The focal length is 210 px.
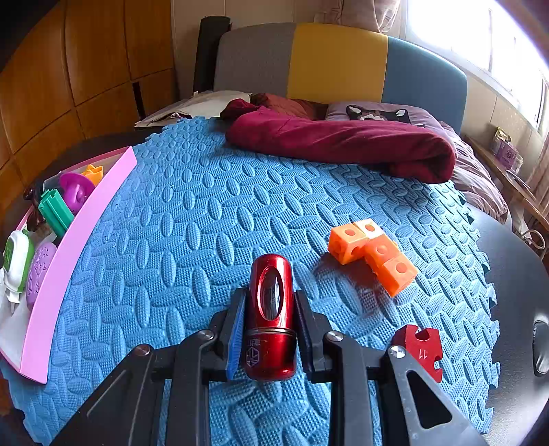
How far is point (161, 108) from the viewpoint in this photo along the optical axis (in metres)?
1.017

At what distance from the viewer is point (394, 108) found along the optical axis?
500mm

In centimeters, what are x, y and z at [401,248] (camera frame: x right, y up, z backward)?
(11.5, -0.8, -15.8)

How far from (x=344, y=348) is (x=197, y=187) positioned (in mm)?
195

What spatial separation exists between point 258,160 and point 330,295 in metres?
0.179

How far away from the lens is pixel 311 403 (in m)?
0.087

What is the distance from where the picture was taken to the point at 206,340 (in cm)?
7.5

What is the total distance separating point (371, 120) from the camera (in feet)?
0.846

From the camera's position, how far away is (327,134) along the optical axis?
231mm

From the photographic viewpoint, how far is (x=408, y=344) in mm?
91

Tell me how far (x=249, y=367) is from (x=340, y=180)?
0.202m

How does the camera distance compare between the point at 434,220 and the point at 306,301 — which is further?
the point at 434,220

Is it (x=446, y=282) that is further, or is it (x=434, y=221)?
(x=434, y=221)

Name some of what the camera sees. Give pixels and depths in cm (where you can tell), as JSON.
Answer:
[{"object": "tray", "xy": [65, 260]}, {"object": "red puzzle-shaped block", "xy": [420, 348], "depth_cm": 8.8}, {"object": "blue foam mat", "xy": [205, 223], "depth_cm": 17.1}, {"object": "dark red garment", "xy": [343, 140], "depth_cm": 22.3}, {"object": "red metal cylinder", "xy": [270, 308], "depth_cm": 10.3}]

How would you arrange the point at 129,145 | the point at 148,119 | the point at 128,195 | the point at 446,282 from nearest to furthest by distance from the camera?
the point at 446,282, the point at 128,195, the point at 129,145, the point at 148,119

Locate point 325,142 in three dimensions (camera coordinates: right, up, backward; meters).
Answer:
(0.066, 0.117, -0.228)

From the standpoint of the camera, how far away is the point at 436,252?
0.512ft

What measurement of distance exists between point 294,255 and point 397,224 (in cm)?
11.1
